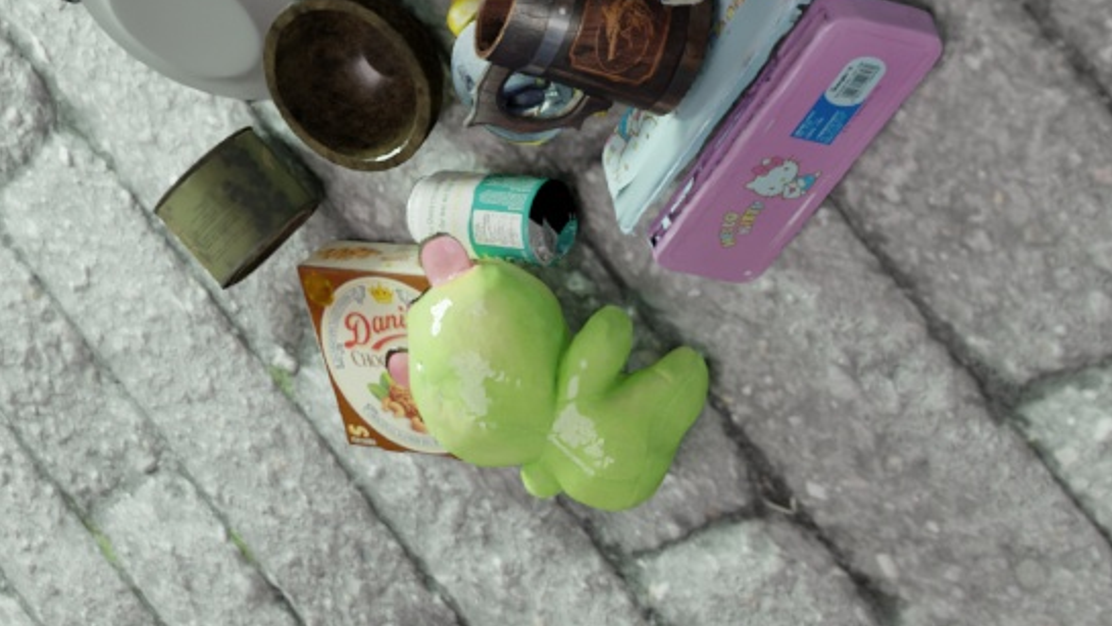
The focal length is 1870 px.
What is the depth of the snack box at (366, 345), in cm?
126.7
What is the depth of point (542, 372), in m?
1.096
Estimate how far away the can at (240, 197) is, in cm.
128.1
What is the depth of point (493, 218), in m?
1.145
